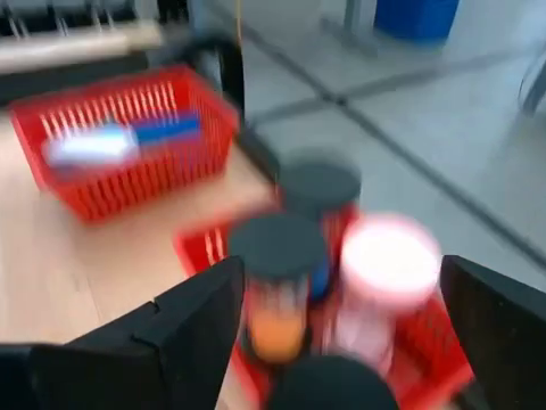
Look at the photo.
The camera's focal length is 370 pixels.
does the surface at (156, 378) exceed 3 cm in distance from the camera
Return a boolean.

True

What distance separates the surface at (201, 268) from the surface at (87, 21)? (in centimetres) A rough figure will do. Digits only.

191

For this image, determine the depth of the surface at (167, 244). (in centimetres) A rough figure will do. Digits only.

29

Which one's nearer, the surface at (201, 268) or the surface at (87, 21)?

surface at (201, 268)

